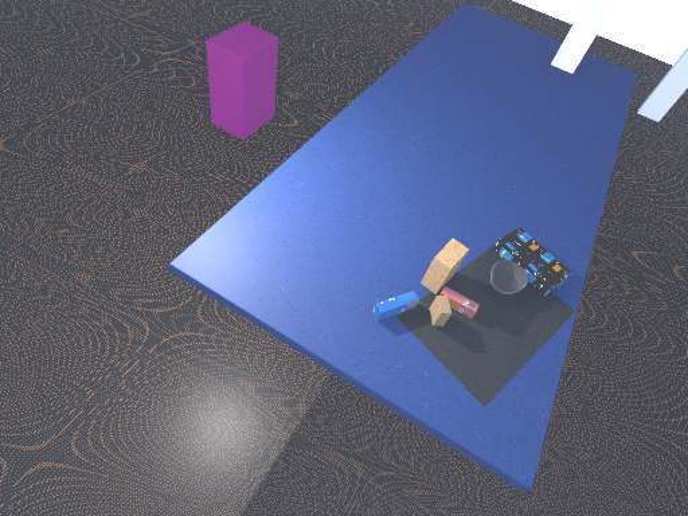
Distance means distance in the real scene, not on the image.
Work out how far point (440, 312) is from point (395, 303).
9.1cm

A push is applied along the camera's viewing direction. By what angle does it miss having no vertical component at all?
51°

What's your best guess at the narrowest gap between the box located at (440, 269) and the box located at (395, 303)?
5.2cm

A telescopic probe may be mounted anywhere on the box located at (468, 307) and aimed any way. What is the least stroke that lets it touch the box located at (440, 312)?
1.9cm

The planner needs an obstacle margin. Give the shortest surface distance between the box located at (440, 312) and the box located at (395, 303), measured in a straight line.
3.1cm

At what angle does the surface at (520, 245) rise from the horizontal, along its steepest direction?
1°

